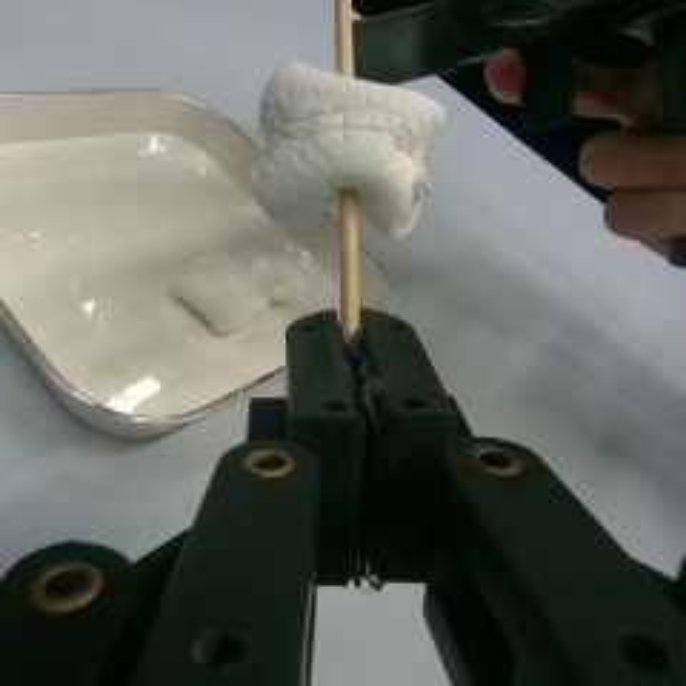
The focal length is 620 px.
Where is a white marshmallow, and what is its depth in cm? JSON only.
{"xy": [350, 130], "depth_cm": 13.3}
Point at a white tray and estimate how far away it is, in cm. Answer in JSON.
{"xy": [81, 190], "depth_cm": 24.2}
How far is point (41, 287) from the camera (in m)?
0.20
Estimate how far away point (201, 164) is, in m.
0.29
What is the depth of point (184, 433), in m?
0.19
